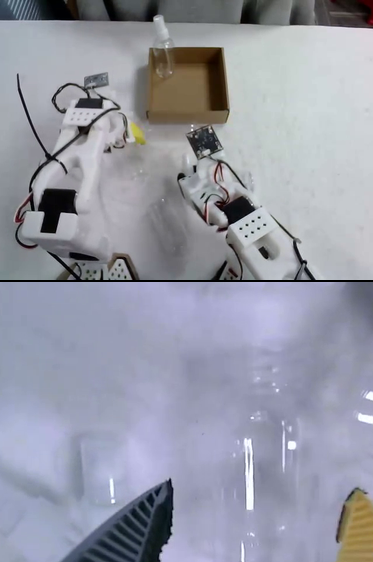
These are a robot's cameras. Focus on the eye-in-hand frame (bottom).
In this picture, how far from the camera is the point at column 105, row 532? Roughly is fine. 10 centimetres
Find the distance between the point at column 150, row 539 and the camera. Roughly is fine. 10 centimetres
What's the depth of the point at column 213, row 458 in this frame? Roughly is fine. 15 centimetres
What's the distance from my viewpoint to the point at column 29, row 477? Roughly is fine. 15 centimetres
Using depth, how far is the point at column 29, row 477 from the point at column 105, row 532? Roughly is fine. 7 centimetres
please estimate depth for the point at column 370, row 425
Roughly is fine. 14 centimetres
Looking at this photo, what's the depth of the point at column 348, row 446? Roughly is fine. 14 centimetres
